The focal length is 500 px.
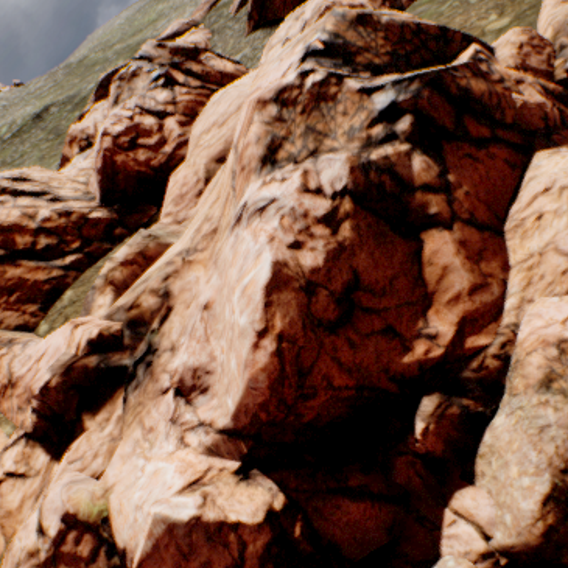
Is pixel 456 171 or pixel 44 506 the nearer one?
pixel 456 171

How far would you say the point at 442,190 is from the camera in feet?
41.5

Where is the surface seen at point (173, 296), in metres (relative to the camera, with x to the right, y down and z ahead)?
(-4.11, 0.58, 18.68)

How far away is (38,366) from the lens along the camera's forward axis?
22.0m

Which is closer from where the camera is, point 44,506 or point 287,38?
point 44,506

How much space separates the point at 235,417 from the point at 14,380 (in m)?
16.4

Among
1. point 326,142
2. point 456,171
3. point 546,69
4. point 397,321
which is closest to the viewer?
point 397,321

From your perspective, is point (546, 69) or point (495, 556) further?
point (546, 69)

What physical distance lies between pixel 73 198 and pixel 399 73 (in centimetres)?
2454

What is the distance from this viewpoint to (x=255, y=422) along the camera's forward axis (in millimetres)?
11648

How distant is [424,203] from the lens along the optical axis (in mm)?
12566

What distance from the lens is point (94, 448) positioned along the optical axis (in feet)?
55.4

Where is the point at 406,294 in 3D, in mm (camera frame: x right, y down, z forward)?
(2942, 337, 11987)

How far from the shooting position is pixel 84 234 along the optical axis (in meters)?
30.9

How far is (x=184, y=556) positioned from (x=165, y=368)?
6858mm

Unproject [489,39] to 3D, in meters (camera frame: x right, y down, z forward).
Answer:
(9.28, -10.75, 24.34)

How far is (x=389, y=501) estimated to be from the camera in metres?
10.6

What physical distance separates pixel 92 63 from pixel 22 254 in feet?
171

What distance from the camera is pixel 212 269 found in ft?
54.7

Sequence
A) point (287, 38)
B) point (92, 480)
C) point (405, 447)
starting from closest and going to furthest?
point (405, 447), point (92, 480), point (287, 38)

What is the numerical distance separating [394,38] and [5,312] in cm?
2453

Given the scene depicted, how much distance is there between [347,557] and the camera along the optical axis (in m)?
10.5

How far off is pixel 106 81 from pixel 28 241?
3000 centimetres
